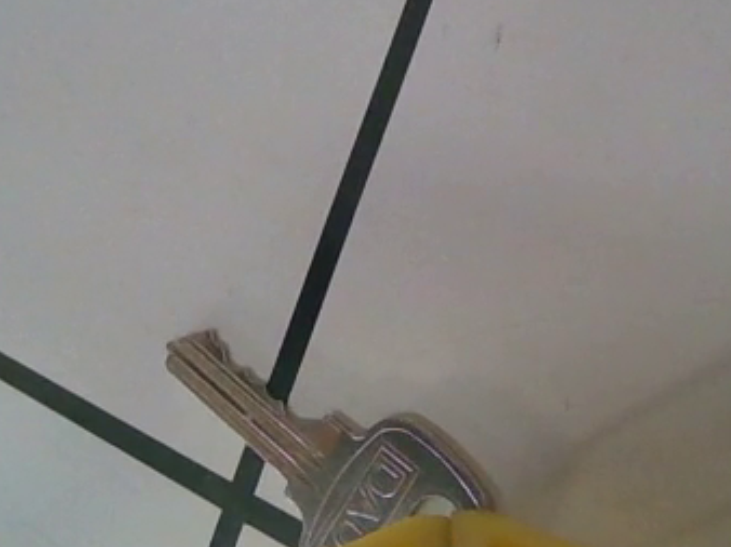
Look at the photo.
Prompt: Check whether the distance from the camera to the spot at pixel column 589, row 180 is below 6 inches. (Y/N)
Response: Y

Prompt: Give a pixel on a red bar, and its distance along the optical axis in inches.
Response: not in this picture

Prompt: How far is the spot at pixel column 725, row 42 to the spot at pixel column 479, row 494?
Response: 2.4 inches

Prompt: How far away from the viewer does the silvery key at pixel column 310, row 444 sit?
Response: 4.5 inches

